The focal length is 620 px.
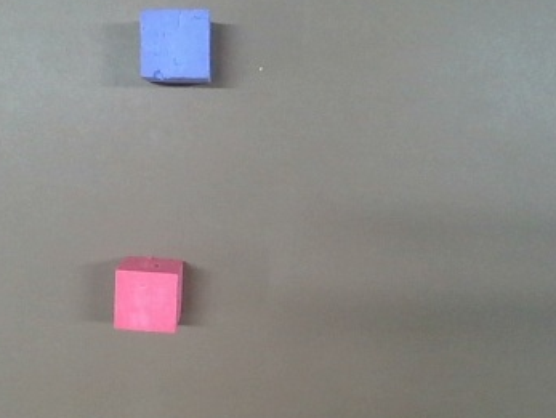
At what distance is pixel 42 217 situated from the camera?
0.615m

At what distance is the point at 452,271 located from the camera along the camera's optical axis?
2.157ft

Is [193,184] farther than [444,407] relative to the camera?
No

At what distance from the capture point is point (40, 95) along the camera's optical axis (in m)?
0.600

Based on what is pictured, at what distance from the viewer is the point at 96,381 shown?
2.103ft

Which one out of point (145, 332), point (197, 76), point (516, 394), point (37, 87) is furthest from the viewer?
point (516, 394)

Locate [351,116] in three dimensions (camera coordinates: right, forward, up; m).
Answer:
(0.070, 0.630, 0.090)

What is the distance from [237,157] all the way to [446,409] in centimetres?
34.7

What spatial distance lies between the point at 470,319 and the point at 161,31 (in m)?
0.423

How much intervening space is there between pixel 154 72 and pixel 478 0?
1.039 ft

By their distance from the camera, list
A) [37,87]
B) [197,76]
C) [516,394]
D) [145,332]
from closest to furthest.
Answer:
[197,76] < [37,87] < [145,332] < [516,394]

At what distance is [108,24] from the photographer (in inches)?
23.53

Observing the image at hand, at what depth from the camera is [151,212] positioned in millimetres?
624

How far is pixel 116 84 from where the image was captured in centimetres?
60.5

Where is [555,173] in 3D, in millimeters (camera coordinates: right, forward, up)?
(272, 654, 34)

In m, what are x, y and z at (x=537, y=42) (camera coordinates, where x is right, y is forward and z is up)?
(0.246, 0.636, 0.159)

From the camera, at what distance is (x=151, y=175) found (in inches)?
24.39

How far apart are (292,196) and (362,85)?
0.417 feet

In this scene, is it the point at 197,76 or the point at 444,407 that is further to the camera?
the point at 444,407

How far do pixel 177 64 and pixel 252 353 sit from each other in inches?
11.95

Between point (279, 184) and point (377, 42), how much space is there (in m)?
0.166

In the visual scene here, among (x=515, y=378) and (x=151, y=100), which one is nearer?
(x=151, y=100)

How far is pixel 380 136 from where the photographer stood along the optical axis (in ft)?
2.082
